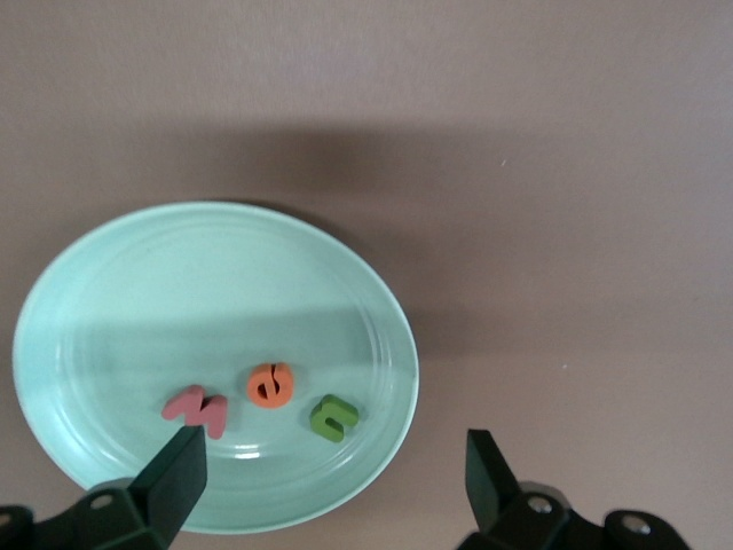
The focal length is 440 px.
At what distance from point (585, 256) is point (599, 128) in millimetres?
67

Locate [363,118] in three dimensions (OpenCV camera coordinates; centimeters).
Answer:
(-0.3, -7.5, 20.9)

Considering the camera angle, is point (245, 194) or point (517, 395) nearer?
point (245, 194)

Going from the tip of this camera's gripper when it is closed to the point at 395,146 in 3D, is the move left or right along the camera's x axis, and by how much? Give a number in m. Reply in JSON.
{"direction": "right", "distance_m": 0.024}

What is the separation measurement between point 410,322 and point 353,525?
15.7 cm

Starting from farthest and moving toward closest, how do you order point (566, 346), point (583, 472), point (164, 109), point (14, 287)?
point (583, 472), point (566, 346), point (14, 287), point (164, 109)

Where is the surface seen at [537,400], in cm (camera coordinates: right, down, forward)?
(10.6, 7.8, 27.7)

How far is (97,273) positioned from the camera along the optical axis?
0.213 meters

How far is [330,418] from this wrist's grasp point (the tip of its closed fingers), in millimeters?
102

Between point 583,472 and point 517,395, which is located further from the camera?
point 583,472

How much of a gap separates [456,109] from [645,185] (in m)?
0.112

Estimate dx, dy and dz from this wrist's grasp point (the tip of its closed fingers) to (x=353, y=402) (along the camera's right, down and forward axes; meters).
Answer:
(0.001, 0.014, 0.095)

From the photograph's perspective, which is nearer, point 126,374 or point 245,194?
point 245,194

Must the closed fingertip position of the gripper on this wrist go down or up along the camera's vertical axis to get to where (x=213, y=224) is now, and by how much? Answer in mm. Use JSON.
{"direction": "up", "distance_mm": 85}

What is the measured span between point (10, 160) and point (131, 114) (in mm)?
61

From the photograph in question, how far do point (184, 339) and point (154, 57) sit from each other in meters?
0.138

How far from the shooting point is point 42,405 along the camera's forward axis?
0.223m

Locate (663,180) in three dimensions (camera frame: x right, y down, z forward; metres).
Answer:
(0.156, -0.051, 0.233)

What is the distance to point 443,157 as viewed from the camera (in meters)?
0.219

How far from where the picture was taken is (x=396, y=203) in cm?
22.5

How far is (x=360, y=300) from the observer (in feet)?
0.765

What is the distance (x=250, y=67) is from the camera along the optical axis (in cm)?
19.7

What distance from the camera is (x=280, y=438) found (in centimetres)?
26.5

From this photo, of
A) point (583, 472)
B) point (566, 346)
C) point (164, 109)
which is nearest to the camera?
point (164, 109)

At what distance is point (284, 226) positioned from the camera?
8.12 inches

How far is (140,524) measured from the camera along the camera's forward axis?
0.102 m

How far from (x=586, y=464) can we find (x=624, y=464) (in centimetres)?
2.8
